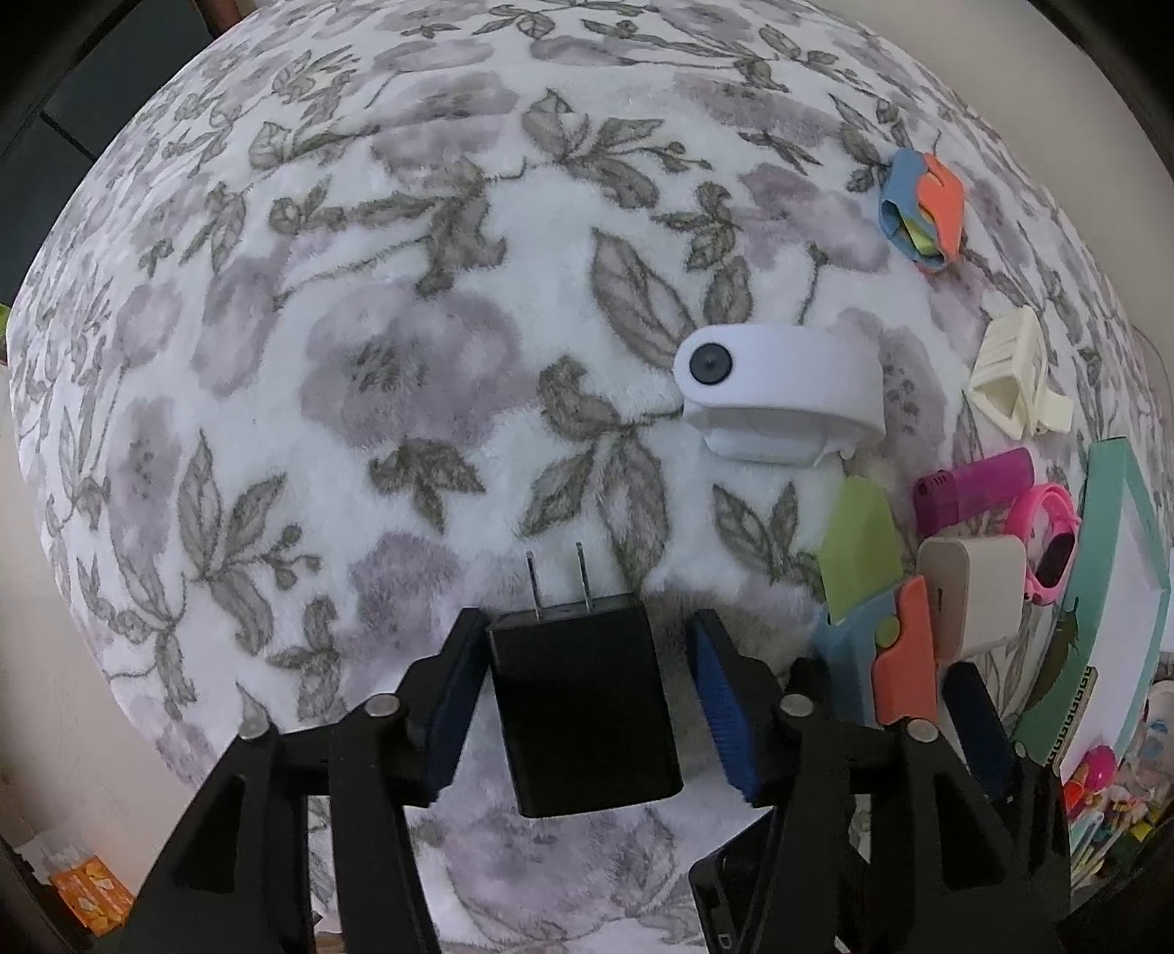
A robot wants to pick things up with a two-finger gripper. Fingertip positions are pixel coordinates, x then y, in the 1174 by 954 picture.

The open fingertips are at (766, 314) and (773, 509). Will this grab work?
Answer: Yes

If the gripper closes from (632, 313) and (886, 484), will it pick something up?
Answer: Yes

